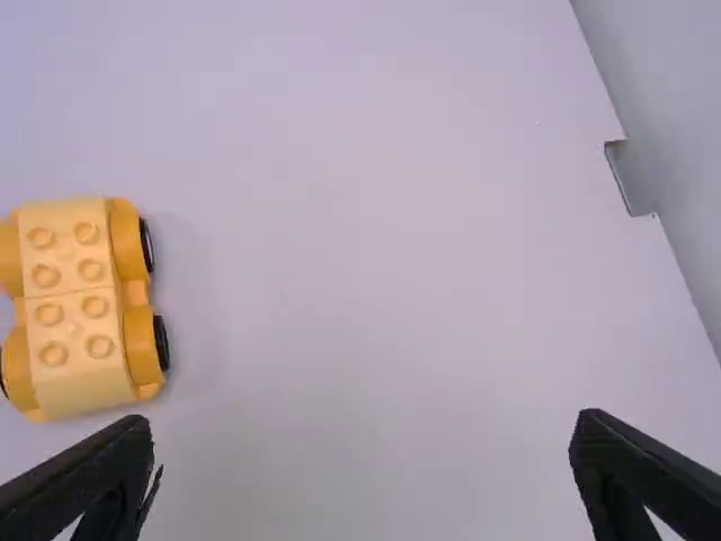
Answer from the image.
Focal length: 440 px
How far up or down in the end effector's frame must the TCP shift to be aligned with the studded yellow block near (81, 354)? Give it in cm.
2.9 centimeters down
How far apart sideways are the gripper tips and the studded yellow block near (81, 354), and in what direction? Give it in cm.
11.0 centimeters left
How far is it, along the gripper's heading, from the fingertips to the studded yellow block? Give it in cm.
Approximately 7.0 centimeters
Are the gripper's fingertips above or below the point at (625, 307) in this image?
Below
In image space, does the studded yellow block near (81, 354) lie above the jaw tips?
Yes
